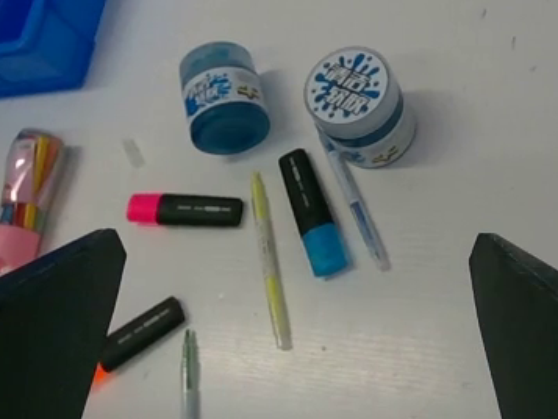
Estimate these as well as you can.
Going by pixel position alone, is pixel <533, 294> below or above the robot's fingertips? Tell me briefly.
Pixel <533, 294> appears below the robot's fingertips in the photo.
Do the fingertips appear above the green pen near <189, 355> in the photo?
Yes.
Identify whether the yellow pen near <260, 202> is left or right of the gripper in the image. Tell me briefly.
From the hand's current position, the yellow pen near <260, 202> is to the left.
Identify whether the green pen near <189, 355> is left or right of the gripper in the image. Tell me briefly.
From the hand's current position, the green pen near <189, 355> is to the left.
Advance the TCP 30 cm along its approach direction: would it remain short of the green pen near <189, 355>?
no
